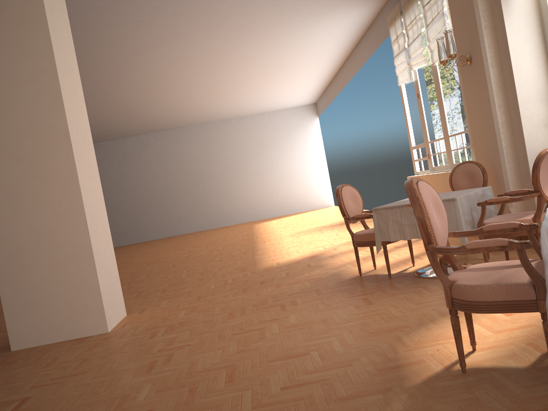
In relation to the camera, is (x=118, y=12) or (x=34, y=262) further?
(x=118, y=12)

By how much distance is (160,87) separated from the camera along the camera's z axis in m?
12.3

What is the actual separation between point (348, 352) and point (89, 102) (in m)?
11.4

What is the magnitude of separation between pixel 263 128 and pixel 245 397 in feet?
56.2

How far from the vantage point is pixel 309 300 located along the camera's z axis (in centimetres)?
438

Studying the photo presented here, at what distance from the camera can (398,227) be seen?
435 centimetres

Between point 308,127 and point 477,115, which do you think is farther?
point 308,127

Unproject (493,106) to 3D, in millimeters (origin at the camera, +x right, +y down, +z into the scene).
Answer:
(2141, -963, 4935)

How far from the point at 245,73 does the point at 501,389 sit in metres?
11.3

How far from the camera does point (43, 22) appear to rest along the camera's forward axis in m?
4.48

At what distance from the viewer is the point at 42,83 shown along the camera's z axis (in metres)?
4.49

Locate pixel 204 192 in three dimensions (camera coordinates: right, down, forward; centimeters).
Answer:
(-266, -50, 1914)

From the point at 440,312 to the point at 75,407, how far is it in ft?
7.61

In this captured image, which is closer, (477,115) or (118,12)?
(477,115)

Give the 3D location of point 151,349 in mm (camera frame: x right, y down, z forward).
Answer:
(-915, 1071, 3727)

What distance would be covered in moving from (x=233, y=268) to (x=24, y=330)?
3.20 m

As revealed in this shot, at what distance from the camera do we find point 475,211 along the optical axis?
420 centimetres

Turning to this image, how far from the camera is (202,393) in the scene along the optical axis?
267 centimetres

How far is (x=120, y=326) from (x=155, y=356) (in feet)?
4.48

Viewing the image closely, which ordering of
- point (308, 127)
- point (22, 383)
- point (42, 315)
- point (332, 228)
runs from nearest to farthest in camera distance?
point (22, 383) < point (42, 315) < point (332, 228) < point (308, 127)

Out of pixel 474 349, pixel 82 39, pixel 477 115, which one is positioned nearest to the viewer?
pixel 474 349

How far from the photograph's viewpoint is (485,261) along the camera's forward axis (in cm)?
404

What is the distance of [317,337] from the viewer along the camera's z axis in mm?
3277
